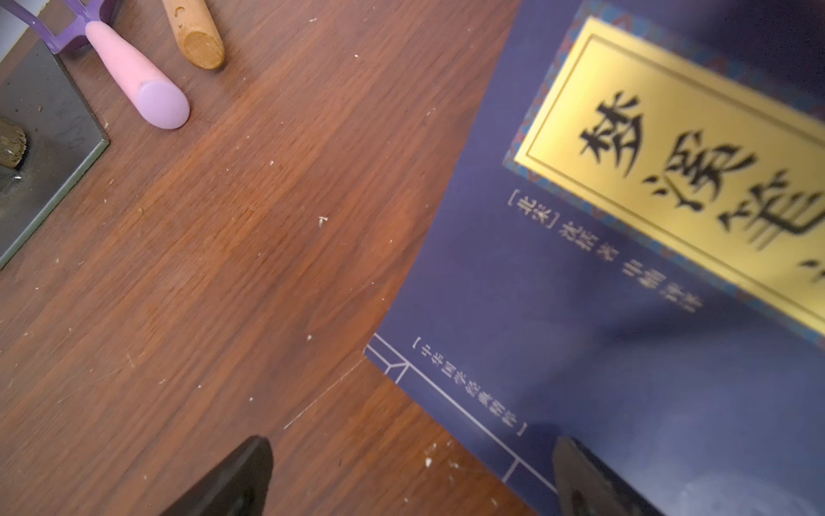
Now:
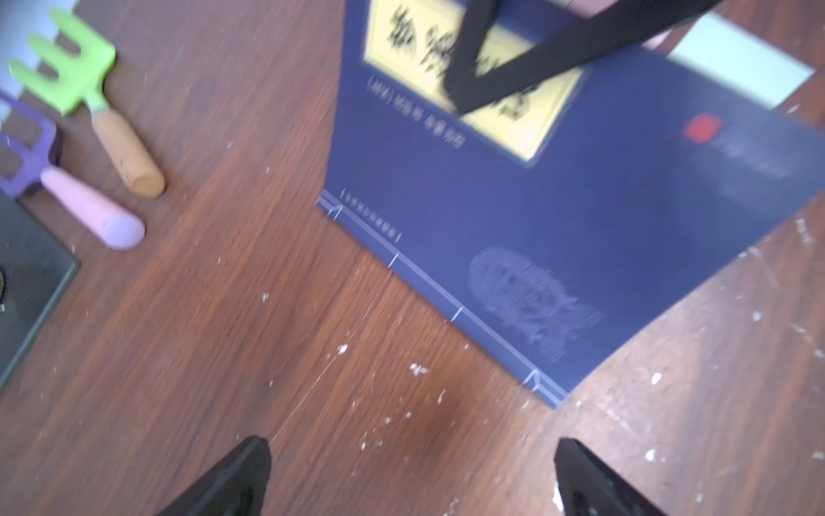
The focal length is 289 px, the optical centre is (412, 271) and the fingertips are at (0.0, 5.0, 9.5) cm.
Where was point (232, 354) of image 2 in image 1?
[266, 286]
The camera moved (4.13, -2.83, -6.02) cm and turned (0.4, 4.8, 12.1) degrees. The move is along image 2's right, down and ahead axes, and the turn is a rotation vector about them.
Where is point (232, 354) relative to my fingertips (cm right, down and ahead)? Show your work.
Same point in image 1: (266, 286)
Lens distortion: small, but non-square pixels can throw off triangulation
Estimated depth ≈ 19.8 cm
Right of the camera ≈ -12.3 cm
Down from the camera ≈ 5.2 cm
From the fingertips = (right, down, depth) − fingertips = (-12.3, 5.2, 19.8) − (0.0, 5.0, 9.5) = (-12.3, 0.2, 10.3) cm
Is that point where the fingertips would close? no
